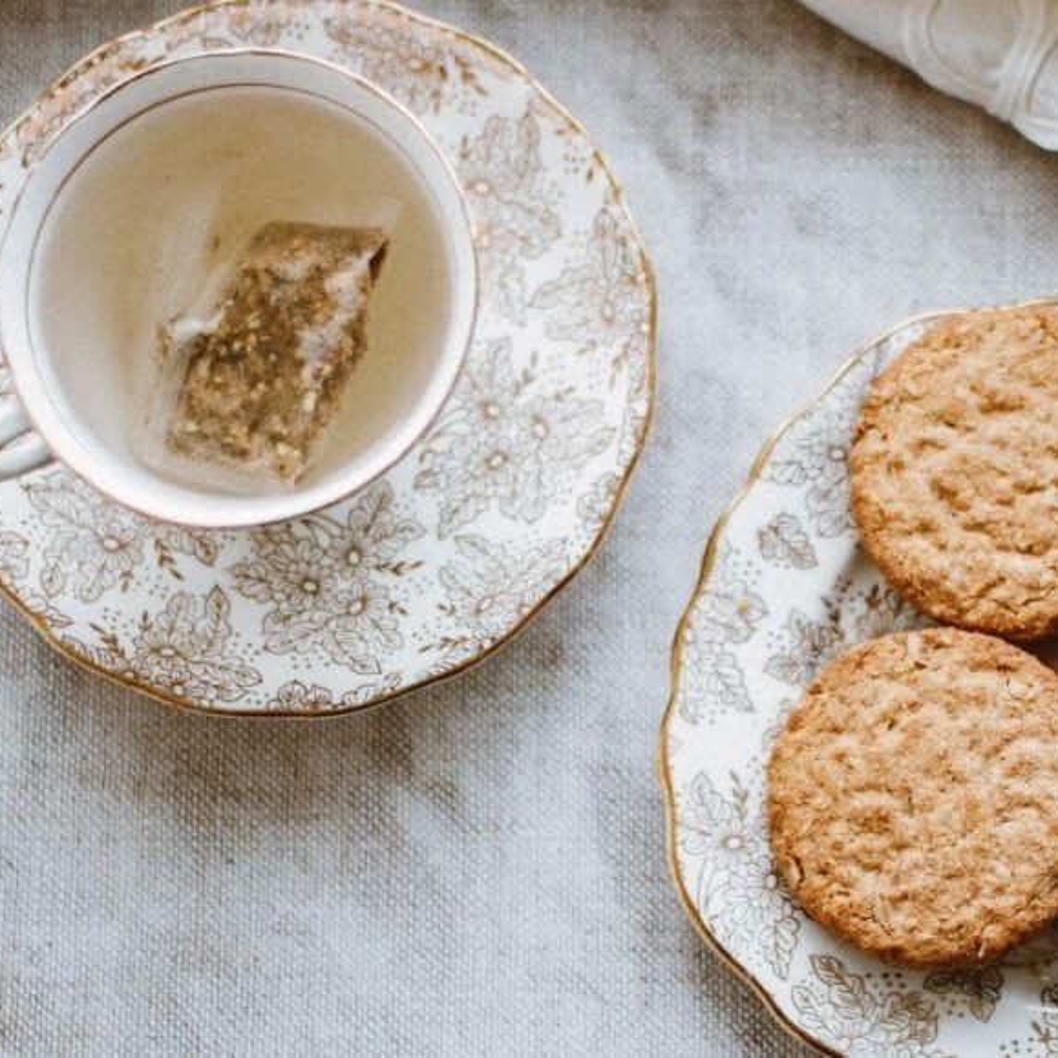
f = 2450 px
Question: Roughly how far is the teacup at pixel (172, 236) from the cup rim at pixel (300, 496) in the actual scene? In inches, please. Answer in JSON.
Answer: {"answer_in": 2.3}

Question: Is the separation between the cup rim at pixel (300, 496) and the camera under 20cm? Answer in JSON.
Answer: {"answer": false}

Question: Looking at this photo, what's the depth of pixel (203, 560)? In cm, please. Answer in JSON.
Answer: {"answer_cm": 49.6}

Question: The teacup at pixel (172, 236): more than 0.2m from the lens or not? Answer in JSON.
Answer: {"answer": true}

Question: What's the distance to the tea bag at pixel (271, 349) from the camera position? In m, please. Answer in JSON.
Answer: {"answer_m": 0.472}

